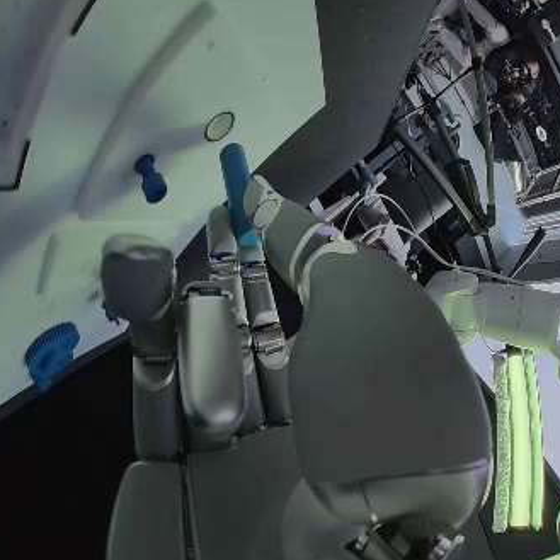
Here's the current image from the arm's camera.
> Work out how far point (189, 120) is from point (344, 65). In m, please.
Close to 0.151 meters.
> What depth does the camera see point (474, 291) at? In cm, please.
It's about 34.5 centimeters away.
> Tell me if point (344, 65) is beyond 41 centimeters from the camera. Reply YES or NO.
NO
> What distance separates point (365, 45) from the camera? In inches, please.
Somewhere near 6.3 inches.
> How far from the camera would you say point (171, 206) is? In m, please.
Estimated at 0.177 meters.
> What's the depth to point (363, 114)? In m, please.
0.308 meters, roughly.
